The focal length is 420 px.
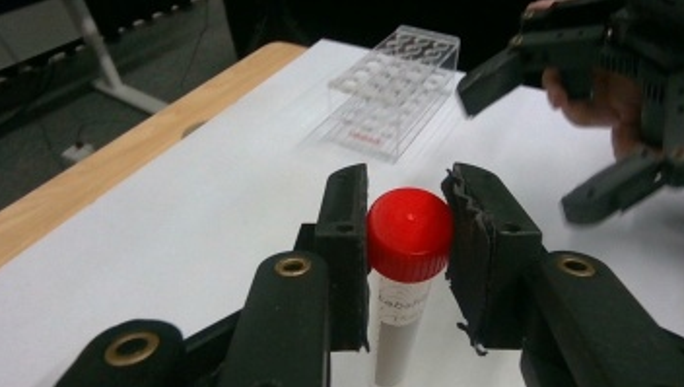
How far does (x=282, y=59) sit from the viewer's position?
655 mm

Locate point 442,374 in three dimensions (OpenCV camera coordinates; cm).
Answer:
(6.7, 12.1, 27.9)

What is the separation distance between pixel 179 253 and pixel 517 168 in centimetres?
33.1

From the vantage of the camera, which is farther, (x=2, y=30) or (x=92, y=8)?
(x=92, y=8)

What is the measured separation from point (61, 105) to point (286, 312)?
202.6 centimetres

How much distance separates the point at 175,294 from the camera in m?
0.338

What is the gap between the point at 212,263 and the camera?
35.8 cm

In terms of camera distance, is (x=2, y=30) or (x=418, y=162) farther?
(x=2, y=30)

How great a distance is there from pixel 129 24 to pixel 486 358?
243.7 centimetres

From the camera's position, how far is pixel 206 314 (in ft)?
1.064

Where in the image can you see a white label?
(401, 290)

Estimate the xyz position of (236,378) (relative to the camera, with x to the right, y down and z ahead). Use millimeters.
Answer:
(-12, 22, 50)

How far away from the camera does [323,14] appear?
129.2cm

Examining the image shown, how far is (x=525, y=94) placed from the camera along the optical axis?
518 millimetres

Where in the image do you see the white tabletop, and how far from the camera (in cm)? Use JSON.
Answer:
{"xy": [199, 236], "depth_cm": 38.1}

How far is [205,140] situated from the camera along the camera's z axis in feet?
1.581

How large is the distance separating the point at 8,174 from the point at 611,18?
173.9cm

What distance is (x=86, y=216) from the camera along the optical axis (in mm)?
406

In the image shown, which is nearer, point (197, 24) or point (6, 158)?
point (6, 158)
